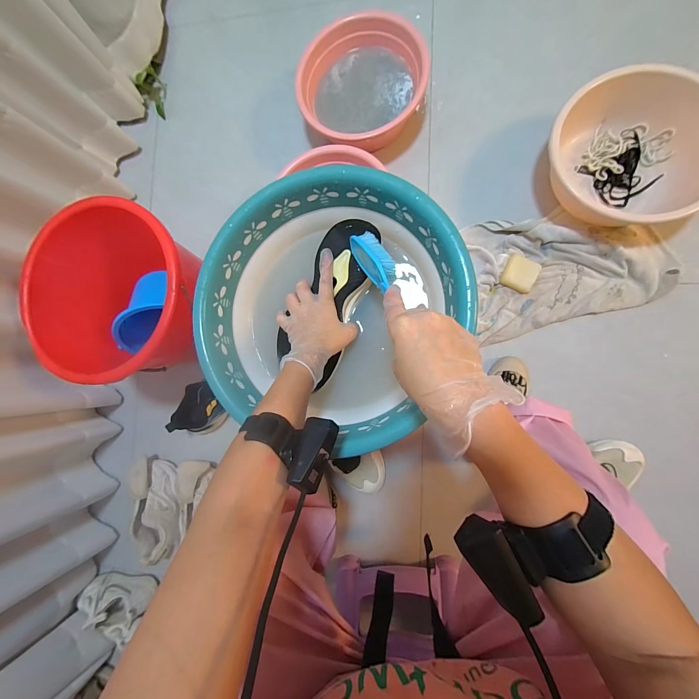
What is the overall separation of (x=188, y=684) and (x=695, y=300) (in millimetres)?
1003

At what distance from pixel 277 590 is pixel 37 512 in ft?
2.346

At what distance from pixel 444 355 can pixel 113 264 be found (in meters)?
0.743

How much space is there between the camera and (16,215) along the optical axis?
68.3 cm

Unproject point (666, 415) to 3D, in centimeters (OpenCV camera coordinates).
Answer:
(71.9, 15.0, 68.4)

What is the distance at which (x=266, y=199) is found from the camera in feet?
1.358

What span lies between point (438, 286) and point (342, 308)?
0.471 ft

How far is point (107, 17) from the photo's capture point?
0.743 m

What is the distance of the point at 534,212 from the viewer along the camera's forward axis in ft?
2.314

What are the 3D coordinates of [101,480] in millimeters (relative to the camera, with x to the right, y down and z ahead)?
(-659, 349, 801)

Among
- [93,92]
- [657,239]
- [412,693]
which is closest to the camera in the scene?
[412,693]

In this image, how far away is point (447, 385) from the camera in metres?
0.232

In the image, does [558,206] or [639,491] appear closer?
[558,206]

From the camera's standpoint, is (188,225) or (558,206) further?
(188,225)

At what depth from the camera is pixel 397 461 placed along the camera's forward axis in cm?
73.7

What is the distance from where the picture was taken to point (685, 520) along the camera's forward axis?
0.735 m

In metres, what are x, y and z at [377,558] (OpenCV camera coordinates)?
(0.068, 0.507, 0.730)

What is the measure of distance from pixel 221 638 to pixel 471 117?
40.25 inches

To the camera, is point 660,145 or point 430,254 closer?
point 430,254

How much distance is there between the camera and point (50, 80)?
0.711 metres

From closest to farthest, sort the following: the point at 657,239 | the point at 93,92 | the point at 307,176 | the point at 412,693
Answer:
the point at 412,693, the point at 307,176, the point at 657,239, the point at 93,92

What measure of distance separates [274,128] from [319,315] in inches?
28.35

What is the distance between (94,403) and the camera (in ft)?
2.502
